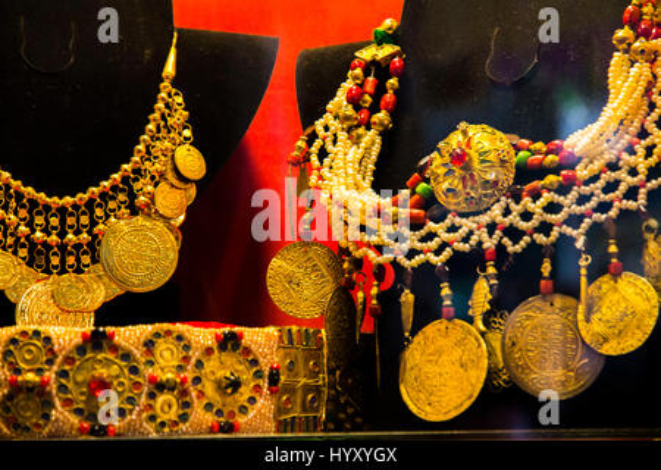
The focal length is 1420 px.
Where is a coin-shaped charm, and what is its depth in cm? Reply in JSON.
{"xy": [548, 347], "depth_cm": 52.2}
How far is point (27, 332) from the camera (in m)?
0.508
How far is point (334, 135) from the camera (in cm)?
59.1
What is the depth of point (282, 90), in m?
0.679
